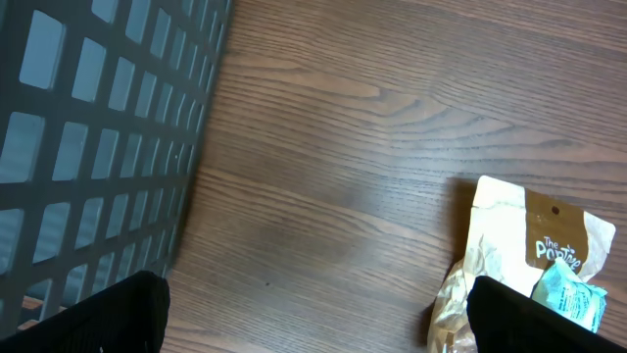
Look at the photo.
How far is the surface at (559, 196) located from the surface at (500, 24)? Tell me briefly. approx 17.4 cm
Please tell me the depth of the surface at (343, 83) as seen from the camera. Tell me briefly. The camera is 31.2 cm from the surface at (343, 83).
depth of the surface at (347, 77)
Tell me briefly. I'd say 31.2 cm.
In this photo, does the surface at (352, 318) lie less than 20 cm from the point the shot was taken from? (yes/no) No
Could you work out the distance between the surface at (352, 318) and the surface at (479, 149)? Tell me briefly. Around 20.6 cm.
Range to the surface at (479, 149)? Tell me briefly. That's 30.4 cm.
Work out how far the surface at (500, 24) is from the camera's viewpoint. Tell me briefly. Its depth is about 30.1 cm.
